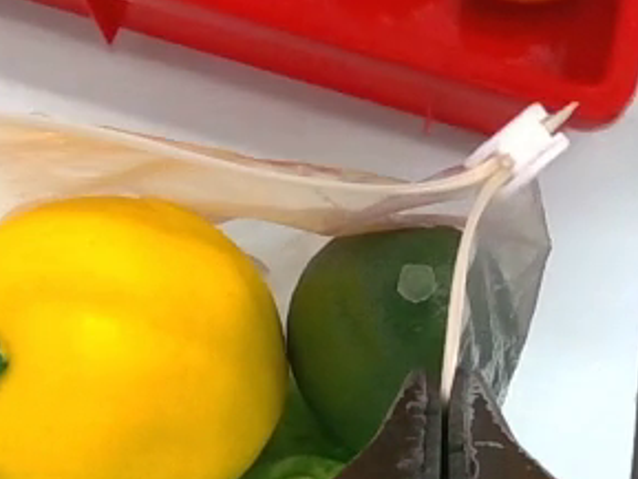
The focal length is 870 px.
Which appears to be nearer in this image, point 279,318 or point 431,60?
point 279,318

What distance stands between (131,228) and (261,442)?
5.9 centimetres

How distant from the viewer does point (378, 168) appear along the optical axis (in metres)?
0.40

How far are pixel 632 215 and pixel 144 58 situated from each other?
0.767 ft

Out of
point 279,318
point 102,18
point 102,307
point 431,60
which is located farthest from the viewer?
point 102,18

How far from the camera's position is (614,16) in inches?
13.25

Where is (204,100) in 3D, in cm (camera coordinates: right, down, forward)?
(-5.0, -6.3, 40.4)

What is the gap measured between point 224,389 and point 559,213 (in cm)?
23.7

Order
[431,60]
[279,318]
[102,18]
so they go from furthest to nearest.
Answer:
[102,18] → [431,60] → [279,318]

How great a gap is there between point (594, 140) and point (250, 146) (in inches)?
6.30

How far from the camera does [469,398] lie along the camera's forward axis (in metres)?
0.13

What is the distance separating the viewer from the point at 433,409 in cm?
12.5

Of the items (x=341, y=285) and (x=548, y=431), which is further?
(x=548, y=431)

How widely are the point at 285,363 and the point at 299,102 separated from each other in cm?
20.9

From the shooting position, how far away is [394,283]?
178 millimetres

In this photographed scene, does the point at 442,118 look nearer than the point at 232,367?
No

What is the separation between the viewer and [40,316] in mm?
189

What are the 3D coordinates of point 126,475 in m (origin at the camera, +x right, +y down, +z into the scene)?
(-0.040, 0.050, 0.190)

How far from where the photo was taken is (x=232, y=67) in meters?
0.41

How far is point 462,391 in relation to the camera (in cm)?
13.3

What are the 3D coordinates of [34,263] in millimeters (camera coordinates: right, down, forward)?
(-60, 5, 196)

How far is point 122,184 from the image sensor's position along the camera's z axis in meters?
0.21

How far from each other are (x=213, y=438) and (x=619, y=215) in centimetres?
25.8
